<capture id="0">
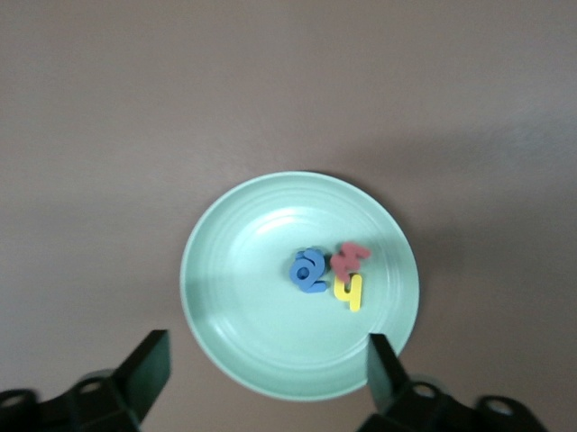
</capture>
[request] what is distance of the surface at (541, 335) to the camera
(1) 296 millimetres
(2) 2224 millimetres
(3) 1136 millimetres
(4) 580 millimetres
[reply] (1) 296 millimetres
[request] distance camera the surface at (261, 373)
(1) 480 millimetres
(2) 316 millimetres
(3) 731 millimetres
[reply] (2) 316 millimetres
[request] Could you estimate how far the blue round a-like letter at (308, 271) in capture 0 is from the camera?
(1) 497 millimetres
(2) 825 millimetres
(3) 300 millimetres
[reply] (3) 300 millimetres
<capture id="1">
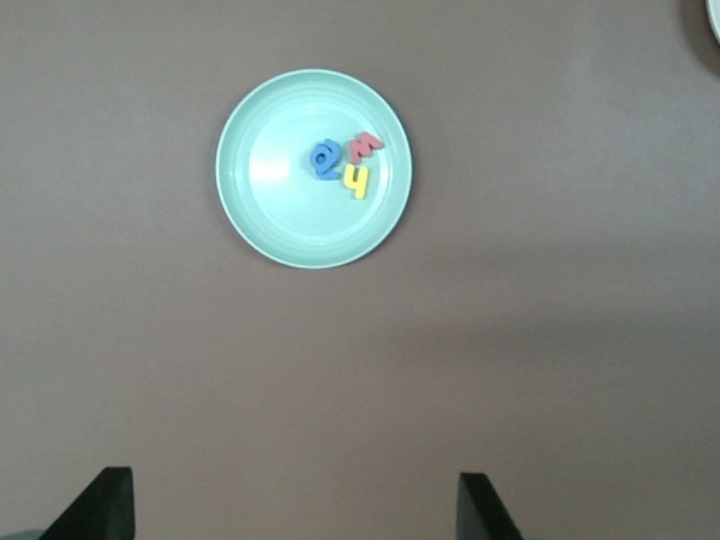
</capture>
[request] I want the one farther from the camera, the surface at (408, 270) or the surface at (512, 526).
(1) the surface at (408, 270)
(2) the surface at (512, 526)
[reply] (1) the surface at (408, 270)
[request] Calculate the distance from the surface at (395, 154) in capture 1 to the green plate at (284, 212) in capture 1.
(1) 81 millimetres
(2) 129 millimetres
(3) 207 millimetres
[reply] (2) 129 millimetres
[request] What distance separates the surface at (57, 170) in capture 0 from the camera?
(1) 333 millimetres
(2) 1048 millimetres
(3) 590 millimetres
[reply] (1) 333 millimetres
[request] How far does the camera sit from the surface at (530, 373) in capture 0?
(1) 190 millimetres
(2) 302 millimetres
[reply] (2) 302 millimetres
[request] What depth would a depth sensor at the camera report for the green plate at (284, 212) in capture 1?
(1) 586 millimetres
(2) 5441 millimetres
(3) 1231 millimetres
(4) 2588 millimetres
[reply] (1) 586 millimetres
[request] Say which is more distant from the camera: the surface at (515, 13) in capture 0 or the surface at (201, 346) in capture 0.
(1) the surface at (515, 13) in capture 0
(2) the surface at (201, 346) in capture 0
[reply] (2) the surface at (201, 346) in capture 0
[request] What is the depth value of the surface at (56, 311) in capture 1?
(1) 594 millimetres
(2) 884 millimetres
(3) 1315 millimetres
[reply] (1) 594 millimetres
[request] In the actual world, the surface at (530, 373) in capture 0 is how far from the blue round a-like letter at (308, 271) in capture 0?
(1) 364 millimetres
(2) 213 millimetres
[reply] (2) 213 millimetres
